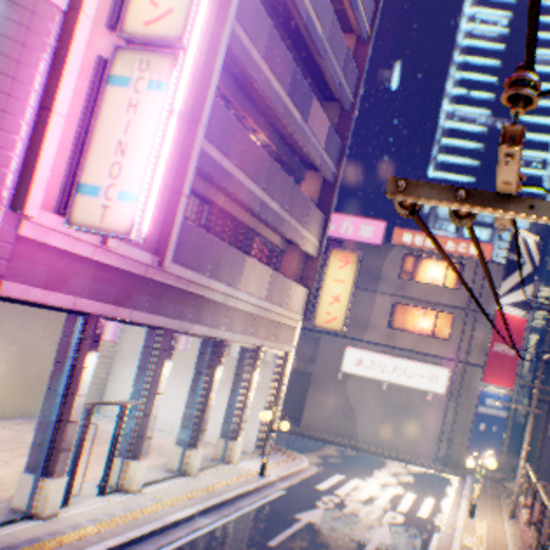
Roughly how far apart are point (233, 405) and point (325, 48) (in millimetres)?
13074

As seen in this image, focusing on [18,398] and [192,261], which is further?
[18,398]

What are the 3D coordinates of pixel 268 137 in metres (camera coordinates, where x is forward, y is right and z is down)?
(20.62, -0.06, -4.80)

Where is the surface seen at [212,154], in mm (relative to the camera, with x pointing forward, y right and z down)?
(14950, -1427, -2972)

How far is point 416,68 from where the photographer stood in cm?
6447

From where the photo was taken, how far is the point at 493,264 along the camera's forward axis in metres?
30.3

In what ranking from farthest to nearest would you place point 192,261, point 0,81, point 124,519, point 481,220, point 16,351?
point 481,220
point 16,351
point 192,261
point 124,519
point 0,81

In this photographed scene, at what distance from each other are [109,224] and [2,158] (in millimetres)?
1756

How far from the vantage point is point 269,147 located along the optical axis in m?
21.2

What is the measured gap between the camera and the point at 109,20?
11.4 m

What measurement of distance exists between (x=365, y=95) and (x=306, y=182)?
46.0 meters

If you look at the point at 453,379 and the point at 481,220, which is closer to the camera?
the point at 453,379

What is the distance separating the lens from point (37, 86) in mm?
10278

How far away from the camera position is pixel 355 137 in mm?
65504

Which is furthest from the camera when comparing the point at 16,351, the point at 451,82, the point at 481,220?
the point at 451,82

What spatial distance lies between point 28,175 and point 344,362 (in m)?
24.3

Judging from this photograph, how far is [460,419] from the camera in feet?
95.9

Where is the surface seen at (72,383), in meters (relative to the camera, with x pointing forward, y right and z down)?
(12.43, -4.02, 2.29)

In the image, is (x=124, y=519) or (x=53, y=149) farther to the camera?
(x=124, y=519)

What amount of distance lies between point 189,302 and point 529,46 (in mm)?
14053

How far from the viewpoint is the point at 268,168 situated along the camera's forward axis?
17899 millimetres

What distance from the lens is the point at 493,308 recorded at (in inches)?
1183

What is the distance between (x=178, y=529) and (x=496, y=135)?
57.6 meters
